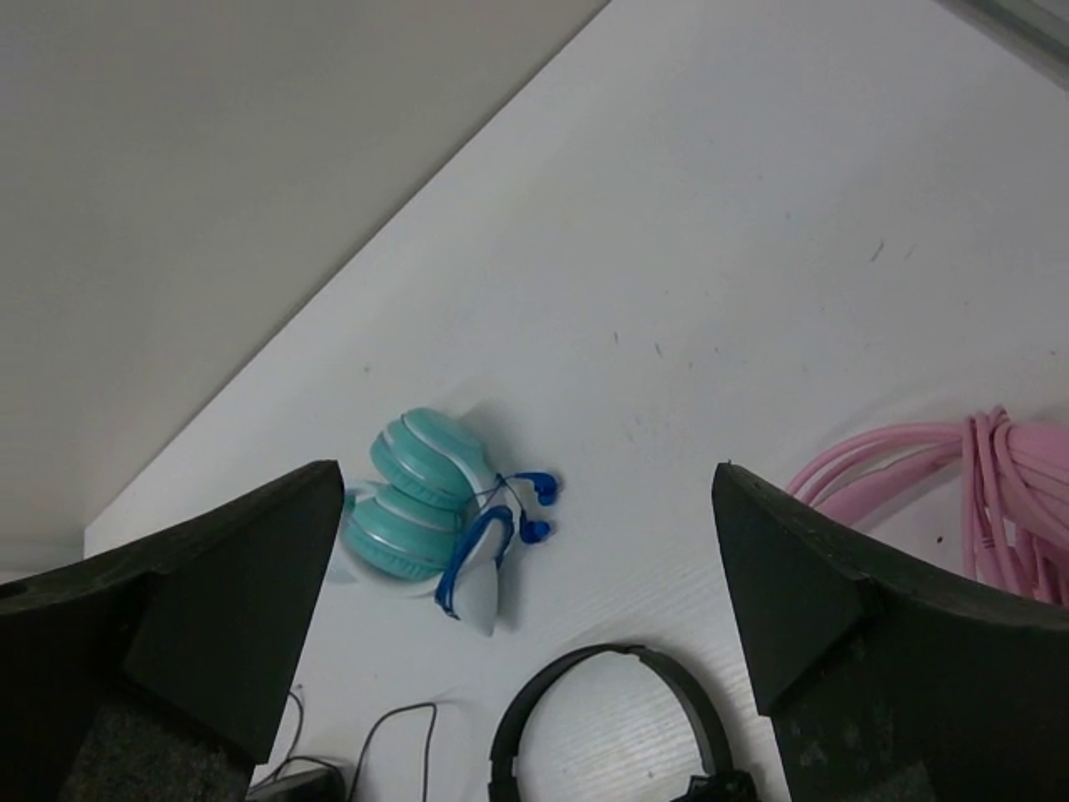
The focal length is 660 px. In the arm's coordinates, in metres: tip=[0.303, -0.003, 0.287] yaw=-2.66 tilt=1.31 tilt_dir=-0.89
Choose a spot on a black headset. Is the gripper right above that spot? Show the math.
Black headset: at (714, 744)
Going straight down, the gripper lands at: (840, 579)
Error right in the image ≈ -0.070 m
Error up in the image ≈ -0.083 m
Image right, in the arm's axes = (cos(yaw), sin(yaw)) = (cos(-2.66), sin(-2.66)) = (-0.886, -0.463)
Image up, in the arm's axes = (-sin(yaw), cos(yaw)) = (0.463, -0.886)
Move = error right · image right + error up · image up = -0.070 · (-0.886, -0.463) + (-0.083) · (0.463, -0.886) = (0.024, 0.106) m
New position = tip + move = (0.303, -0.003) + (0.024, 0.106) = (0.327, 0.103) m
Distance to move = √(0.024² + 0.106²) = 0.109 m
Lined up (within 0.02 m)? 0.109 ≥ 0.02, so no
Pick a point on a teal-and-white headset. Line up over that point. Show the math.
Teal-and-white headset: at (425, 533)
Going straight down, the gripper lands at: (840, 579)
Error right in the image ≈ -0.254 m
Error up in the image ≈ 0.040 m
Image right, in the arm's axes = (cos(yaw), sin(yaw)) = (cos(-2.66), sin(-2.66)) = (-0.886, -0.463)
Image up, in the arm's axes = (-sin(yaw), cos(yaw)) = (0.463, -0.886)
Move = error right · image right + error up · image up = -0.254 · (-0.886, -0.463) + 0.040 · (0.463, -0.886) = (0.244, 0.082) m
New position = tip + move = (0.303, -0.003) + (0.244, 0.082) = (0.547, 0.079) m
Distance to move = √(0.244² + 0.082²) = 0.257 m
Lined up to begin with (within 0.02 m)? 0.257 ≥ 0.02, so no
